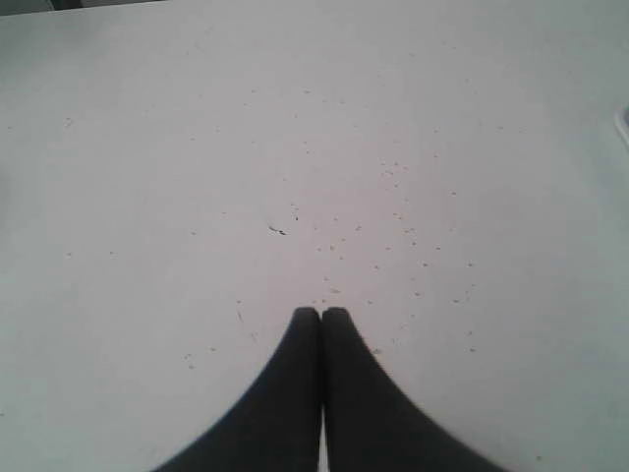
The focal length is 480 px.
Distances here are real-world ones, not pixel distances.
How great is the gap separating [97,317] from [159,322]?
0.127ft

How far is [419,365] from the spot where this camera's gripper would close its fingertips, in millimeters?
148

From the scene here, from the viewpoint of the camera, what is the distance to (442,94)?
1.432 feet

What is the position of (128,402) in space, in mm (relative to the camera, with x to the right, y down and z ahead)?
(-94, 96, 248)

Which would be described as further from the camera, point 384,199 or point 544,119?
point 544,119

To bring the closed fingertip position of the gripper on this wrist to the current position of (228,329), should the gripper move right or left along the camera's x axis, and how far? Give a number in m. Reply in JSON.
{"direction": "left", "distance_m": 0.049}

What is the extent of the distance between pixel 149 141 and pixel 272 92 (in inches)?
4.84

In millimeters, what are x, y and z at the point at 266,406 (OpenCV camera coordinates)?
(-7, 30, 75)

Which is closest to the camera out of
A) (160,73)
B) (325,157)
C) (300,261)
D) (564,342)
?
(564,342)

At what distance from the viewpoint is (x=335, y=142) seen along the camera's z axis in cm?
39.7

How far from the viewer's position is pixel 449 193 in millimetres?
342

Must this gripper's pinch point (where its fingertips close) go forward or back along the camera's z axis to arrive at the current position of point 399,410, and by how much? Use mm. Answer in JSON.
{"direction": "back", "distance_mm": 46}

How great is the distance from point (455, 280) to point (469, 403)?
74 mm

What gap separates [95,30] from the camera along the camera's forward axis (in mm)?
600

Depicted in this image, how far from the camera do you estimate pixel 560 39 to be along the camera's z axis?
0.491 m

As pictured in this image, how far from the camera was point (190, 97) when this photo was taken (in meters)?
0.467

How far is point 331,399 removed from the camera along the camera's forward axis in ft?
0.269

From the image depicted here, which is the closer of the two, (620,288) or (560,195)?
(620,288)

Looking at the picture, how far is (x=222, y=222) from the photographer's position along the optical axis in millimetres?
338

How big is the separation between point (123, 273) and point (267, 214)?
0.101 metres

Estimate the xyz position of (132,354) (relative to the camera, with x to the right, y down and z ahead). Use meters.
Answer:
(-0.099, 0.077, 0.268)

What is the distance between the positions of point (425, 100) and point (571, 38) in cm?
18.6

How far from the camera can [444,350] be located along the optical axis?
0.834ft

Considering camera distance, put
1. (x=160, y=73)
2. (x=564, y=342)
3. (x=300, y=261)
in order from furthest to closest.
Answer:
1. (x=160, y=73)
2. (x=300, y=261)
3. (x=564, y=342)

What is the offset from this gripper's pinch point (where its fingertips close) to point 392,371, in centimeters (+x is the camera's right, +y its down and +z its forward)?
(3.9, 4.8, 12.9)

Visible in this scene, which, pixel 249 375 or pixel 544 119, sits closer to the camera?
pixel 249 375

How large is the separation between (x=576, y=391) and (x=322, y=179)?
208 millimetres
